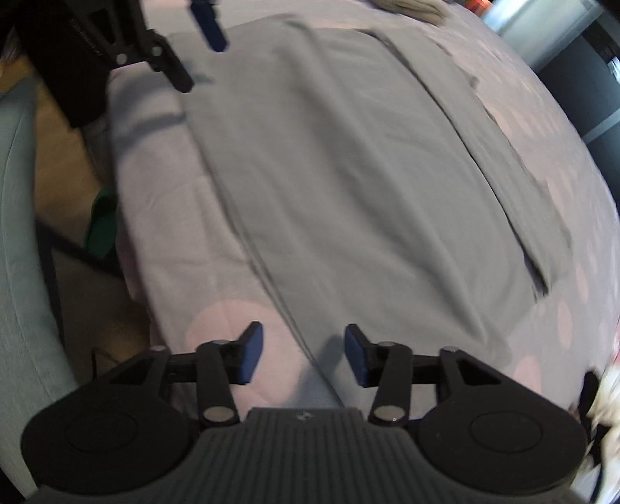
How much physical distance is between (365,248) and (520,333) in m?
0.217

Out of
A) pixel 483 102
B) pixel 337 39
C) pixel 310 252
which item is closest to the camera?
pixel 310 252

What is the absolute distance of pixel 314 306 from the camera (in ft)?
0.607

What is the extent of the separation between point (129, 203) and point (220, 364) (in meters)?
0.151

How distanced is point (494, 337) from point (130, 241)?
0.320m

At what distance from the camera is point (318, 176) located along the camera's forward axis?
216mm

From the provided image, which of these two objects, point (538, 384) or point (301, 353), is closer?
point (301, 353)

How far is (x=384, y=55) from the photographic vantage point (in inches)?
12.14

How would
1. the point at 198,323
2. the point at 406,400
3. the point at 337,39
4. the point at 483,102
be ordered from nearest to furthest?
the point at 406,400
the point at 198,323
the point at 337,39
the point at 483,102

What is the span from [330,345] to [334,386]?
1.07 inches

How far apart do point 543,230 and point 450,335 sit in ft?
0.971

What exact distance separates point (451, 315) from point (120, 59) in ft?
1.057

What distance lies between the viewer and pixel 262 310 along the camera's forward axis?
174 millimetres

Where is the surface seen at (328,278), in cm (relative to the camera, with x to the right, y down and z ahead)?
(1.4, 1.0, 19.4)

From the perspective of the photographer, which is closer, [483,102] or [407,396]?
[407,396]

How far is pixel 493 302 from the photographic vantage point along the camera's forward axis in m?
0.243

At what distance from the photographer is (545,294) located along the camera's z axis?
0.946ft

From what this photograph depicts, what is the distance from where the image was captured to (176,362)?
0.083 metres

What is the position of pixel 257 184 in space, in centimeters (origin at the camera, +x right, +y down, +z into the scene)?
(-3.6, -5.6, 19.9)

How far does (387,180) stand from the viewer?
0.239 metres

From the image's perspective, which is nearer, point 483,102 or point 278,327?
point 278,327

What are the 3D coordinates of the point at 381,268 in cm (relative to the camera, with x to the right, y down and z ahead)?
(5.5, 0.4, 21.0)

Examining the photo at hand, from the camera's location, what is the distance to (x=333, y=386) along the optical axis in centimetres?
17.3
